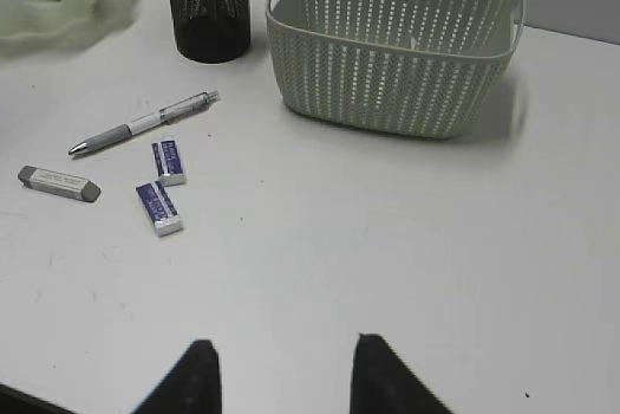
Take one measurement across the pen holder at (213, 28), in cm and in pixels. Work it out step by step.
Physical size ≈ 7.3 cm
Opposite edges: (175, 31), (249, 31)
Size in pixels = 249 - 175 = 74 px
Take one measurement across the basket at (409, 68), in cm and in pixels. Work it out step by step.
Physical size ≈ 18.8 cm
Opposite edges: (274, 69), (504, 69)
Size in pixels = 504 - 274 = 230 px
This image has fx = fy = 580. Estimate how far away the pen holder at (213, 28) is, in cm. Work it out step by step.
Distance = focal length · physical size / size in pixels = 580 · 7.3 / 74 = 57.2 cm
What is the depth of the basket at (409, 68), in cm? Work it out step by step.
Distance = focal length · physical size / size in pixels = 580 · 18.8 / 230 = 47.4 cm
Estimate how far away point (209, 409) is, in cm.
10.1
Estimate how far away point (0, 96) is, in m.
0.537
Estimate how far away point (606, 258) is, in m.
0.435
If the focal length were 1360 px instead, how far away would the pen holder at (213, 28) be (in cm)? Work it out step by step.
Distance = focal length · physical size / size in pixels = 1360 · 7.3 / 74 = 134.2 cm
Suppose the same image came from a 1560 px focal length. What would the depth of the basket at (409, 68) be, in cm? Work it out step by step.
Distance = focal length · physical size / size in pixels = 1560 · 18.8 / 230 = 127.5 cm
